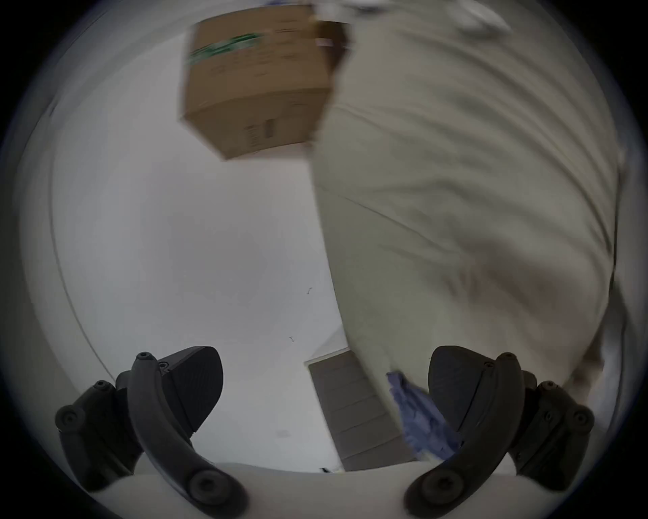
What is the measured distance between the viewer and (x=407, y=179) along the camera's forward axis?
30.5 cm

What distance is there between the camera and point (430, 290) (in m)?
0.330

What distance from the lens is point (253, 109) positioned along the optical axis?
1.605ft

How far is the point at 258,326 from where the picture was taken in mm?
1220

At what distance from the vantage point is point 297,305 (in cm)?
125.4

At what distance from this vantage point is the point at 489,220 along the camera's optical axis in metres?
0.176

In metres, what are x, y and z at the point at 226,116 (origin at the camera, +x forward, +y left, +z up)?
(0.468, 0.324, 0.480)

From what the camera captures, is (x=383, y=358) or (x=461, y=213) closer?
(x=461, y=213)

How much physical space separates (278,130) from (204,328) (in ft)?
4.264

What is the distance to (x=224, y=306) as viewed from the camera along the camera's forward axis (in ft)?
3.693

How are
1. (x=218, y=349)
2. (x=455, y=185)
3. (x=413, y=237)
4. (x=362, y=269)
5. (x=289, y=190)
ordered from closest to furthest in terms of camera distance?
(x=455, y=185), (x=413, y=237), (x=362, y=269), (x=289, y=190), (x=218, y=349)

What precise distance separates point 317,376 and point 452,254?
1304 millimetres

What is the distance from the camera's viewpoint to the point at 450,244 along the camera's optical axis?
0.255 m

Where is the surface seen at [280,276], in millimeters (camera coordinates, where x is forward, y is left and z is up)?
(1175, 273, -104)

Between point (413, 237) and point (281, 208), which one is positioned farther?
point (281, 208)

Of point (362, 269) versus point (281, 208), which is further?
point (281, 208)

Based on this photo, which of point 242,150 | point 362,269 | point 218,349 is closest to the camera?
point 362,269

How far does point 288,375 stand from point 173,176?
65.81 inches

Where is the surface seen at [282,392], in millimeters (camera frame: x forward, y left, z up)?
(1425, 366, -1183)

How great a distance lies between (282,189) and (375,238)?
75.7 centimetres

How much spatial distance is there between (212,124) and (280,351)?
142.9 centimetres

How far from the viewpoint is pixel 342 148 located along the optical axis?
51.8cm

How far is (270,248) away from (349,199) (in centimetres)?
67.9
